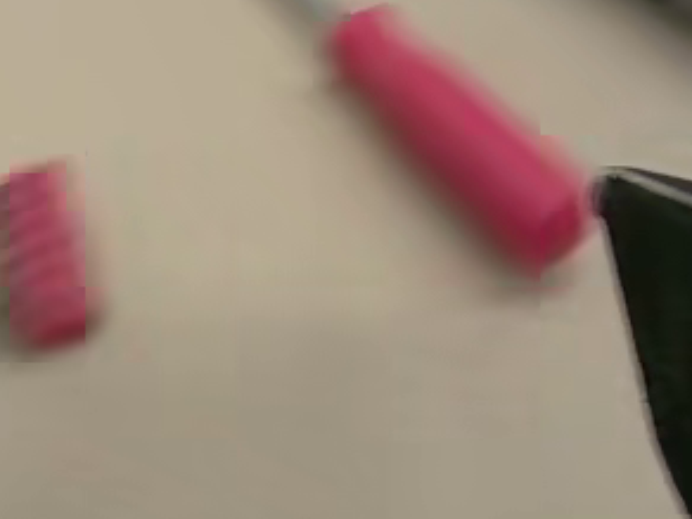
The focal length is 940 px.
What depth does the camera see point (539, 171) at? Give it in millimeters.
About 211 mm
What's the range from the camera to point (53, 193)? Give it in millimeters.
About 232 mm
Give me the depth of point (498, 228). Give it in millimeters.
About 214 mm
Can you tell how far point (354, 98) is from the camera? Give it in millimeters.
About 259 mm
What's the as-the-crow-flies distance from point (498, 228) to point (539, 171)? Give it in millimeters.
About 15 mm
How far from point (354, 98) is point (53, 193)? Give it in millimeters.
About 87 mm
